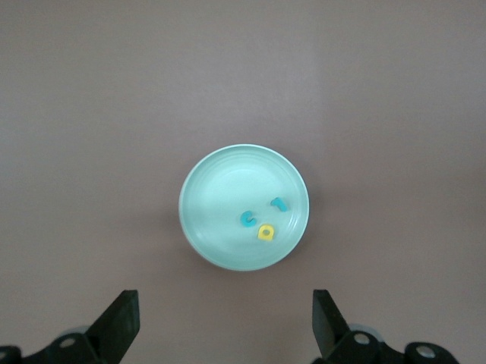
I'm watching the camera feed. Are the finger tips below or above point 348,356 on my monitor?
Above.

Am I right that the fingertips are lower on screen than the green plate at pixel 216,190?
Yes.

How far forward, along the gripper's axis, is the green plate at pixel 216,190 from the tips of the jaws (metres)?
About 0.309m.

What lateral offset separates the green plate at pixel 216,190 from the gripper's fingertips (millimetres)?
Left by 36mm.

